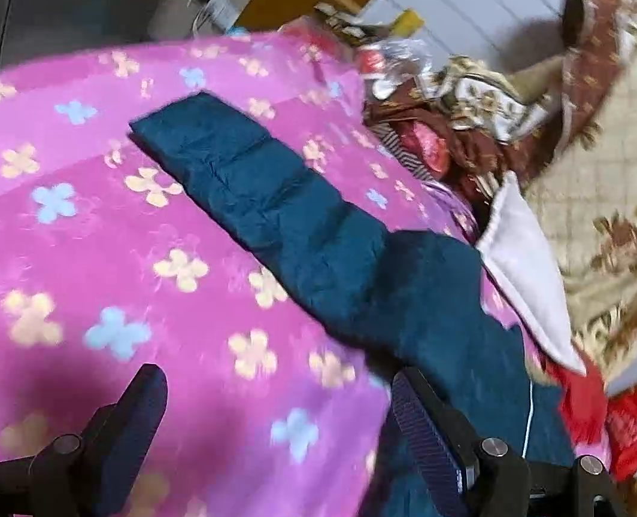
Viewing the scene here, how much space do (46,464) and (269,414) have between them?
0.670 feet

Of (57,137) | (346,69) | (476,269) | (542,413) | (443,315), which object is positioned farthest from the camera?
(346,69)

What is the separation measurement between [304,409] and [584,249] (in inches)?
40.47

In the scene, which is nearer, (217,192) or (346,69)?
(217,192)

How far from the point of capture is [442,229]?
2.135 feet

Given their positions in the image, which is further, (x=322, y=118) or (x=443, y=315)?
(x=322, y=118)

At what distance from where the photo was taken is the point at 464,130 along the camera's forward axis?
0.808 meters

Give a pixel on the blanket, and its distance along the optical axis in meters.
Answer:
(14, 249), 0.183 meters

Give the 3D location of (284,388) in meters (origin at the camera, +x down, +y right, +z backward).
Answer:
(0.098, -0.025, -0.266)

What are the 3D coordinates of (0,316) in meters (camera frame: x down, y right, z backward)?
(0.032, -0.189, -0.157)

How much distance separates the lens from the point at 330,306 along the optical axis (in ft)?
1.070

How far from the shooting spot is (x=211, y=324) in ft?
0.843

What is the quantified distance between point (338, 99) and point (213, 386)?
631 mm

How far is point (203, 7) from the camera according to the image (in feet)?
3.693

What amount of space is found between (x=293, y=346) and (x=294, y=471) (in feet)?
0.332

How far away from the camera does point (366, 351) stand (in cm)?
34.5

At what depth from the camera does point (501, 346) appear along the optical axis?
19.58 inches

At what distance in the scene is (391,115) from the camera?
2.553ft
